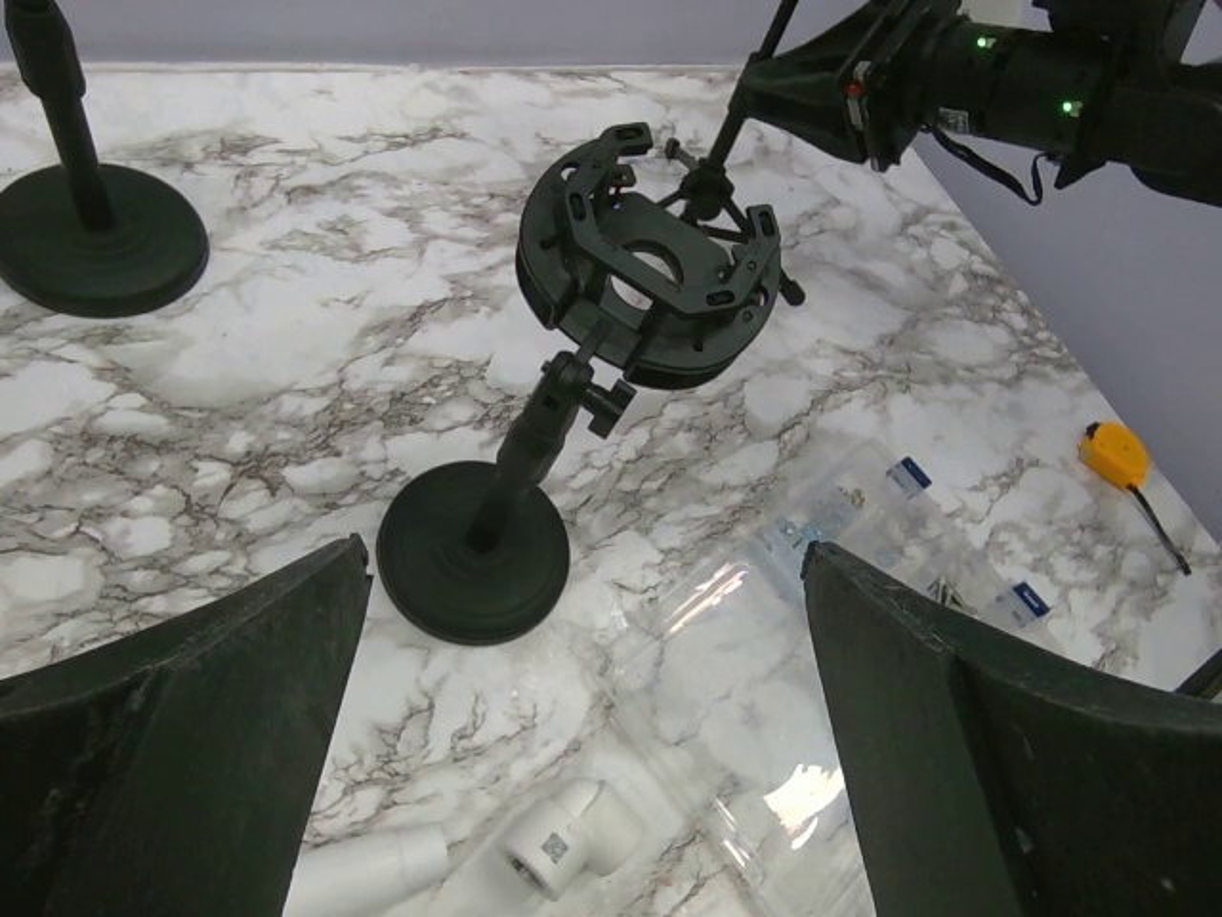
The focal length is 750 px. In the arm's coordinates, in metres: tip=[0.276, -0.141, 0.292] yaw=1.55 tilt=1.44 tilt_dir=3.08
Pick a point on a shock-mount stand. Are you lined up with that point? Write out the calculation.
Shock-mount stand: pixel (472, 543)
Where the gripper would land if lowered vertically: (419, 784)
Gap right in the picture ≈ 0.009 m
Gap up in the picture ≈ 0.122 m
Picture right, in the arm's axes = (cos(yaw), sin(yaw)) = (cos(1.55), sin(1.55)) = (0.021, 1.000)
Picture up, in the arm's axes = (-sin(yaw), cos(yaw)) = (-1.000, 0.021)
Move = gap right × picture right + gap up × picture up = 0.009 × (0.021, 1.000) + 0.122 × (-1.000, 0.021) = (-0.122, 0.012) m
Goal = tip + move = (0.276, -0.141) + (-0.122, 0.012) = (0.154, -0.129) m
Length of the move = √((-0.122)² + 0.012²) = 0.123 m
Lined up (within 0.02 m)? 0.123 ≥ 0.02, so no
